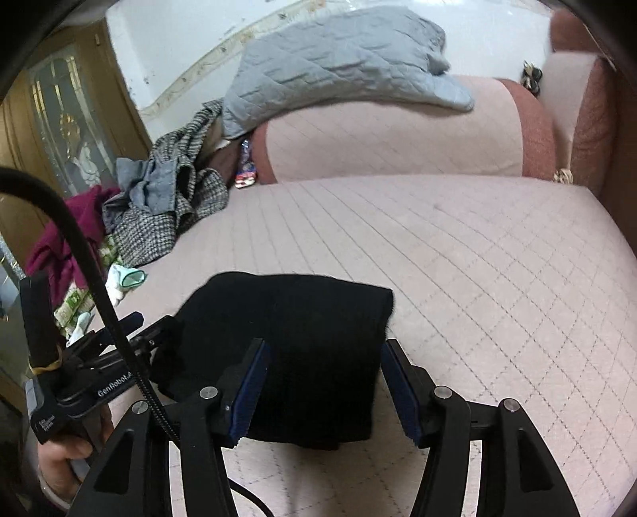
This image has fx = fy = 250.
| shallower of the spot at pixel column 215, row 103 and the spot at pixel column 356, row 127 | spot at pixel column 356, row 127 |
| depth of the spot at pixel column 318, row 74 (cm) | 39.4 |
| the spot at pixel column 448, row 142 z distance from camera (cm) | 38.4 |
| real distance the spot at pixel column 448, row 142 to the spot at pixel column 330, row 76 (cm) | 28.5 |
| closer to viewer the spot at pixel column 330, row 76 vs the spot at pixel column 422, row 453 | spot at pixel column 422, row 453 |
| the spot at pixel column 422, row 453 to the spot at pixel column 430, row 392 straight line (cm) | 10.0 |
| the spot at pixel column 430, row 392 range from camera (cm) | 7.5 |
